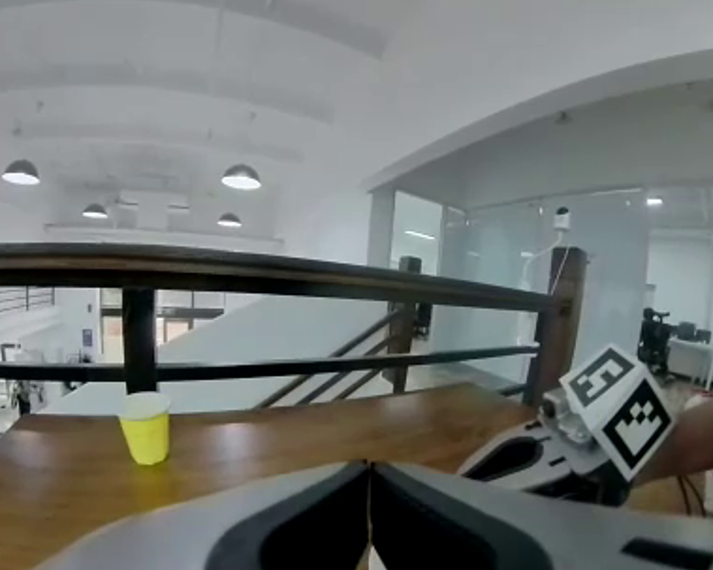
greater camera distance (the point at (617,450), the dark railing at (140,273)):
dark railing at (140,273)
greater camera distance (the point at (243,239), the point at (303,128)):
point at (243,239)
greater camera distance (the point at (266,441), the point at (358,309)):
point at (358,309)
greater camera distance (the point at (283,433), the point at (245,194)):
point at (245,194)
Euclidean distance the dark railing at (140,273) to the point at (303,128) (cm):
460
